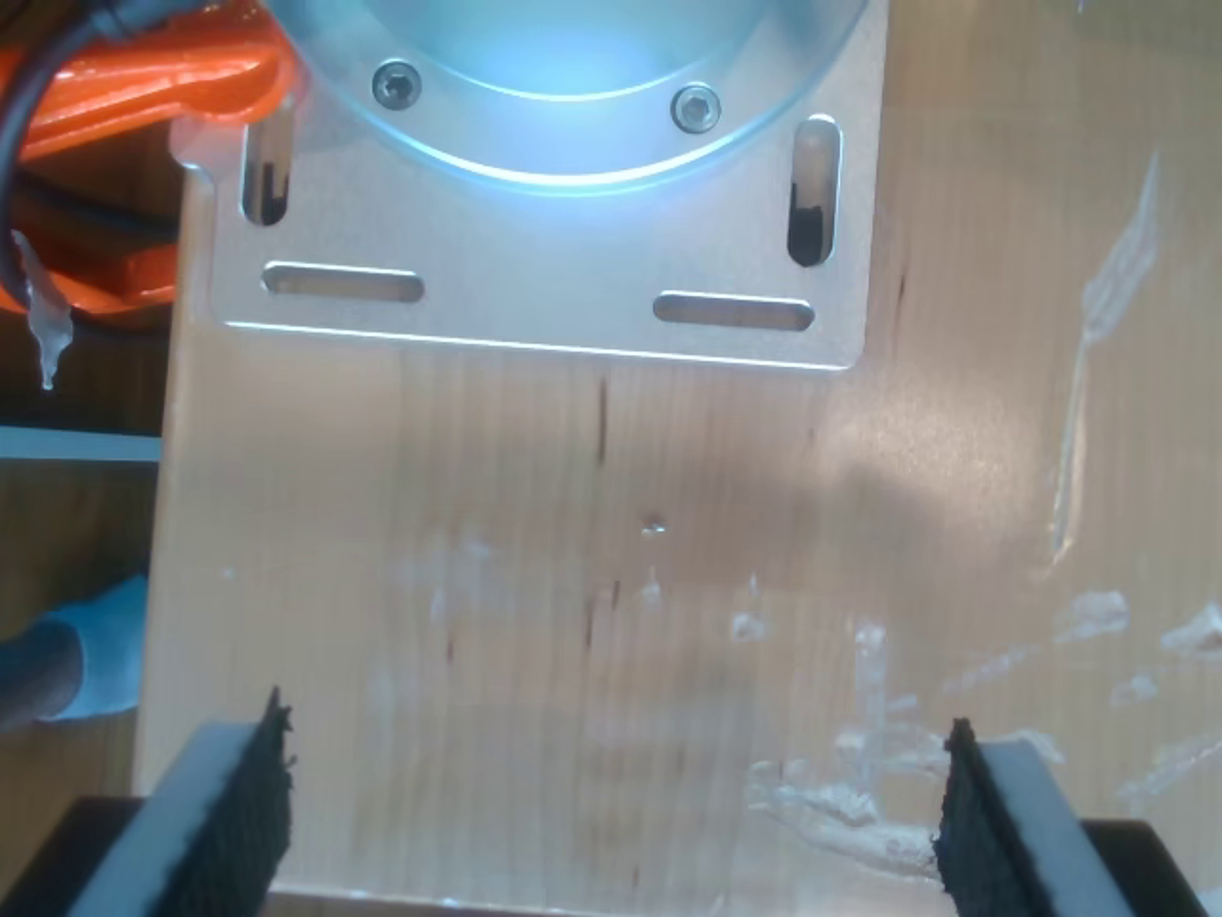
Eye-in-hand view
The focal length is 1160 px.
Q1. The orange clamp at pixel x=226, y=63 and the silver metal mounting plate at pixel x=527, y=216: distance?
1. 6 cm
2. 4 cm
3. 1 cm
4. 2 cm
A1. 1

